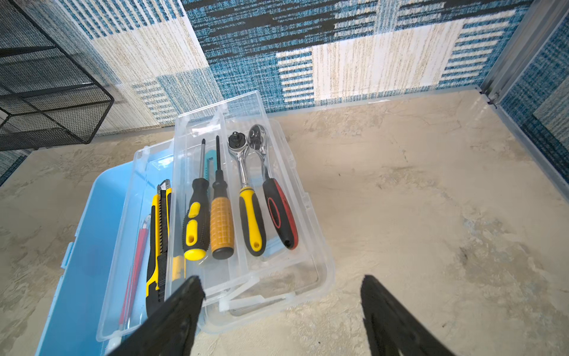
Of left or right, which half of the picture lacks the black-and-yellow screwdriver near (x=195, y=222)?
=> right
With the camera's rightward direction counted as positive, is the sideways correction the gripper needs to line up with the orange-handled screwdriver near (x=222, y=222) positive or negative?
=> negative
